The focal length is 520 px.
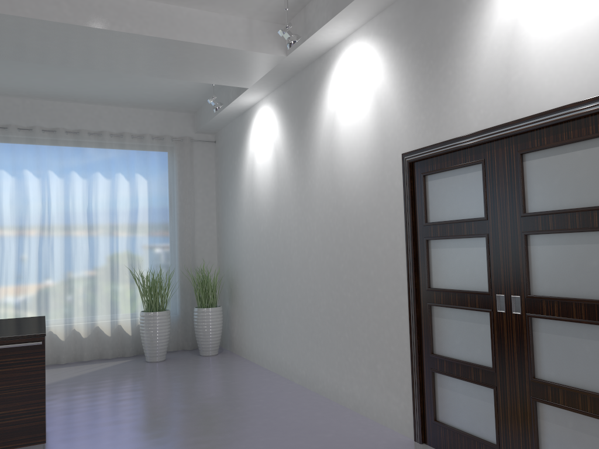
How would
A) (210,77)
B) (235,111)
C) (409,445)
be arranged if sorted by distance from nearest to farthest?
1. (409,445)
2. (210,77)
3. (235,111)

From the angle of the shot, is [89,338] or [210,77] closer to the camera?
[210,77]

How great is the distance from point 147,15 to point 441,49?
2.44 meters

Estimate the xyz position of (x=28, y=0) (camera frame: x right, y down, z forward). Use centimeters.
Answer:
(-205, -170, 392)

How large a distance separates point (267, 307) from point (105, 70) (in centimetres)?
309

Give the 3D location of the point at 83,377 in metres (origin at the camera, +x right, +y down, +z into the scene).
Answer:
(-2.49, 1.77, 5.97)

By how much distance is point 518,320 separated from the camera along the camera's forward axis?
2.90m

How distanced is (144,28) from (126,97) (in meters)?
2.81

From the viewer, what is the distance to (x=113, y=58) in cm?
478

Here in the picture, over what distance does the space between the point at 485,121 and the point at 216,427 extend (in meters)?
3.02

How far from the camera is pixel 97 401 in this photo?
4.98 metres

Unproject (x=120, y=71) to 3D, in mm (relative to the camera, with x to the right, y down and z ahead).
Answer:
(-1756, -1509, 5097)

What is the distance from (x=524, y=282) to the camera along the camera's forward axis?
2.86 meters

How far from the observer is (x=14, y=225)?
6.59 m

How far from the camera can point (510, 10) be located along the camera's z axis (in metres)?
2.91

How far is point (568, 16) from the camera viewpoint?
2.59 metres

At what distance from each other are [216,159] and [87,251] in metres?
2.26

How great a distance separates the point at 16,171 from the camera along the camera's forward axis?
6.64 meters

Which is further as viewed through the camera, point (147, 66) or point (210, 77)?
point (210, 77)

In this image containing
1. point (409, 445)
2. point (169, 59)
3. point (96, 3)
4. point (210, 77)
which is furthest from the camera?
point (210, 77)

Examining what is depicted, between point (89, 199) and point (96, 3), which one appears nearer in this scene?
point (96, 3)

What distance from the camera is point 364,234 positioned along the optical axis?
425 cm

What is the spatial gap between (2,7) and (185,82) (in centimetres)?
268
